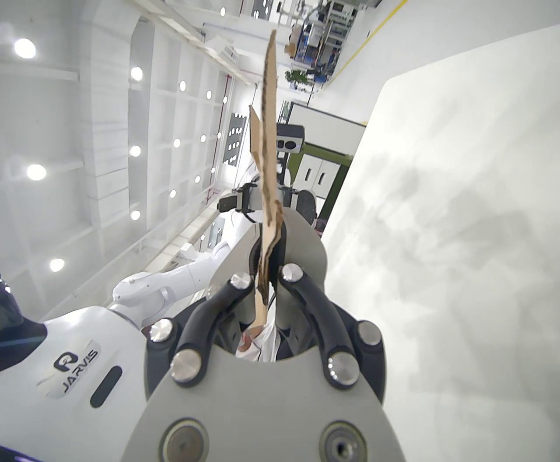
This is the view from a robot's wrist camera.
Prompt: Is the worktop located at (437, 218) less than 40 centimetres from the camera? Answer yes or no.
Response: yes

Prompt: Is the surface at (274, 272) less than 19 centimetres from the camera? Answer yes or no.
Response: yes

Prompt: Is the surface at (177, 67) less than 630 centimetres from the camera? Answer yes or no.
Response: yes

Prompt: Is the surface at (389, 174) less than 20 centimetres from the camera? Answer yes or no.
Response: no

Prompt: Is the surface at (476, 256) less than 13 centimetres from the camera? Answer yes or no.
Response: no

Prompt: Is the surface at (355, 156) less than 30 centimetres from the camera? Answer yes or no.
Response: no

